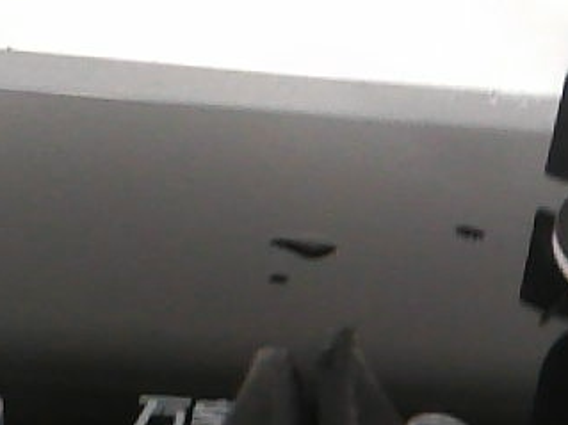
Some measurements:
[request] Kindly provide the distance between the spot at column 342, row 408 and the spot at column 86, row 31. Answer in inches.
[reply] ~20.1 inches
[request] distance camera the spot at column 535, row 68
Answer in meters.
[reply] ~0.567 meters
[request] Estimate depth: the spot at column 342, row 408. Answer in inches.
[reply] ~3.8 inches
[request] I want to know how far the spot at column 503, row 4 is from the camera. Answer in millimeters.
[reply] ~551 millimeters
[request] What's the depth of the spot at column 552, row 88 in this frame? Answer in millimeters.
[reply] ~573 millimeters
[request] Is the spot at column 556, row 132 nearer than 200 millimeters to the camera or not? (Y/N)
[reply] N
